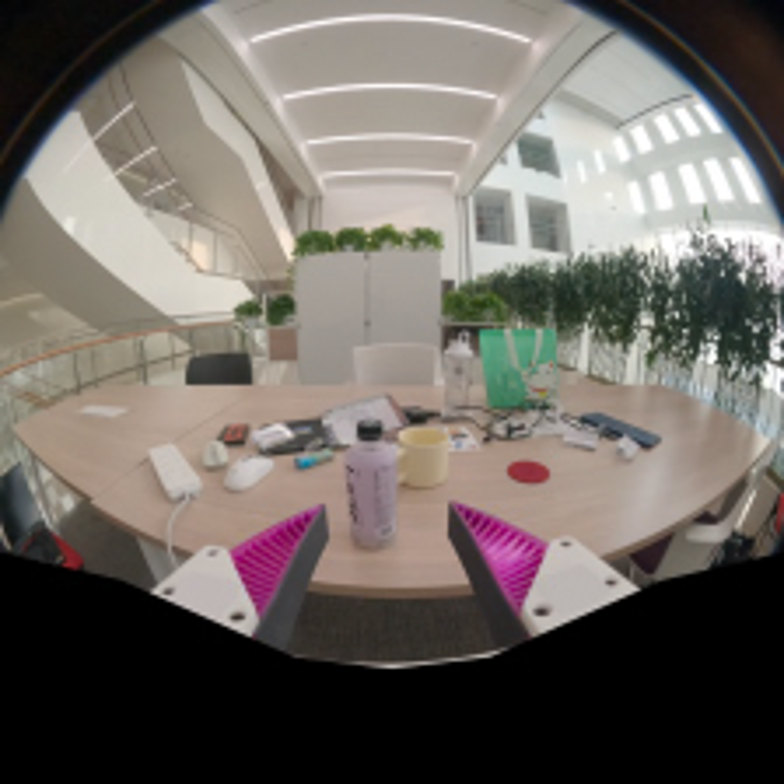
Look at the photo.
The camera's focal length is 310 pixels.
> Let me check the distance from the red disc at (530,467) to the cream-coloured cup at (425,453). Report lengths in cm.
approx. 23.9 centimetres
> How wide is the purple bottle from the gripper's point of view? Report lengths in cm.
approx. 5.8 centimetres
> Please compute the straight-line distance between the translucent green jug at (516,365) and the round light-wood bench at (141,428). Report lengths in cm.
approx. 125.2 centimetres
